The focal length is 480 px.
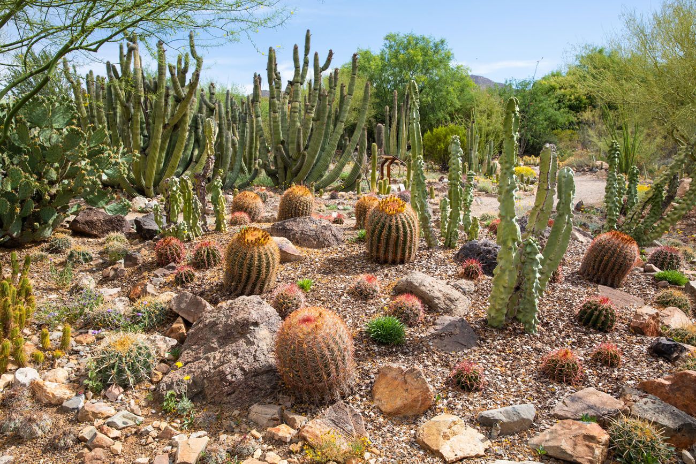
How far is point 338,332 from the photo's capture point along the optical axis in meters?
3.86

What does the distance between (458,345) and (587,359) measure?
48.0 inches

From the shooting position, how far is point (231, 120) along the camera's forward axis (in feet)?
49.9

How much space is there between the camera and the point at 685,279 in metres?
6.59

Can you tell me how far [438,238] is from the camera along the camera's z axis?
25.9ft

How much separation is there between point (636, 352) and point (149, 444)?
450 cm

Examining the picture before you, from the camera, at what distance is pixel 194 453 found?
11.0ft

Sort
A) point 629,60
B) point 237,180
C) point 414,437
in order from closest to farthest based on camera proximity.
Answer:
point 414,437, point 237,180, point 629,60

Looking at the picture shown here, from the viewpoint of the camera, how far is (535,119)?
31844mm

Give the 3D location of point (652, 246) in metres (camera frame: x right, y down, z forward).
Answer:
(5.57, 0.26, 8.70)

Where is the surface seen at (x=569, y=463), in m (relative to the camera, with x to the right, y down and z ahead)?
(1.54, 1.61, 3.31)

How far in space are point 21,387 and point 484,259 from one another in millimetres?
5328

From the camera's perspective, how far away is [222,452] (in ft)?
11.1

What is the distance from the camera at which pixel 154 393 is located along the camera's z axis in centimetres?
406

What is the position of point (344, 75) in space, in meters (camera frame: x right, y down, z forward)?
(-0.26, -11.64, 35.44)

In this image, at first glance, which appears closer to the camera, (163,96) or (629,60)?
(163,96)

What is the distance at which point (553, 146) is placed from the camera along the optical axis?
490 centimetres

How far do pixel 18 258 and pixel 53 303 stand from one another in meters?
1.54

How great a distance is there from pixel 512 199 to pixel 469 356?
1591mm

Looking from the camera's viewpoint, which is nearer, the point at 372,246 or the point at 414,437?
the point at 414,437

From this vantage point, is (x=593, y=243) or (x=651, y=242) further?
(x=651, y=242)

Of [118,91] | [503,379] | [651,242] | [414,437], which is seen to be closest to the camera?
[414,437]

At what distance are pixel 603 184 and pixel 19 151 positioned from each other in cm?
1925
